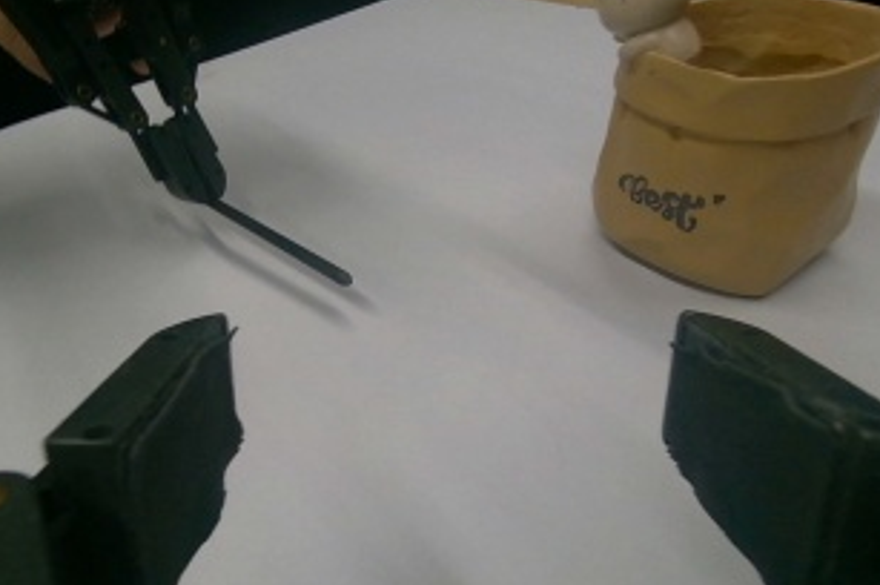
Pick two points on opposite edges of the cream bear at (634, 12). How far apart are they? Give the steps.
Real size ≈ 2.4 cm
Opposite edges: (600, 12), (683, 12)
Apparent size = 683 - 600 = 83 px
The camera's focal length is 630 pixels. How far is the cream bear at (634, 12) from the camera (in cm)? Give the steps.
Depth = focal length * real size / apparent size = 630 * 2.4 / 83 = 18.2 cm
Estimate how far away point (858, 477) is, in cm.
6.3
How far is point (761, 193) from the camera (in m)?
0.19
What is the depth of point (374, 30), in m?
0.54
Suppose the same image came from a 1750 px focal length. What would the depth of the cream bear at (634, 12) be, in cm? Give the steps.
Depth = focal length * real size / apparent size = 1750 * 2.4 / 83 = 50.6 cm
